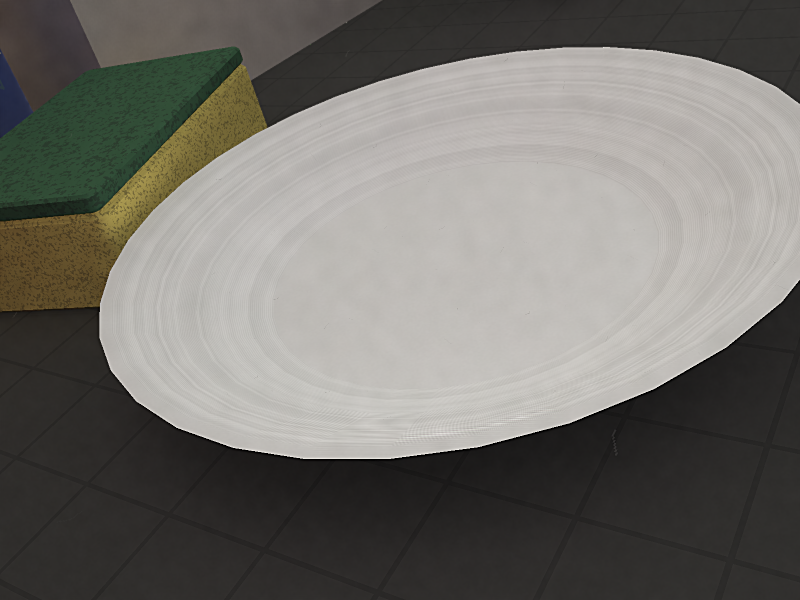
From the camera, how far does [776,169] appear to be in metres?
0.205

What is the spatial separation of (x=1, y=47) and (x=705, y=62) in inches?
12.32

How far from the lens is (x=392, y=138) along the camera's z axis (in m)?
0.288

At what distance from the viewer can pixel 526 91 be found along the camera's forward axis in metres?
0.281

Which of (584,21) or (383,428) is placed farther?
(584,21)

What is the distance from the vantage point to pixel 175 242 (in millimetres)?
250

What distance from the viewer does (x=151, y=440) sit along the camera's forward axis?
0.210m

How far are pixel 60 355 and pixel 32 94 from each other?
205 millimetres

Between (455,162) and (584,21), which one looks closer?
(455,162)

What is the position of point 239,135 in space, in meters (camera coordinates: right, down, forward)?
(-0.058, -0.060, 0.316)

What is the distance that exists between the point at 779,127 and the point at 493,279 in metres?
0.079

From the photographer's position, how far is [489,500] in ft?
0.556

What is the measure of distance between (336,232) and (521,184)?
0.057m

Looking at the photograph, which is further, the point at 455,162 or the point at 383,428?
the point at 455,162

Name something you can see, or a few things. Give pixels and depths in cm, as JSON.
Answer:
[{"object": "plate", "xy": [462, 254], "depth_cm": 23.6}]

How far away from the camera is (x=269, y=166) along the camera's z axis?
0.918ft

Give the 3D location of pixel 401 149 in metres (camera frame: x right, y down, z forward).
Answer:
(0.000, -0.049, 0.285)

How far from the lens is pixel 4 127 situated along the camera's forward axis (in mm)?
322
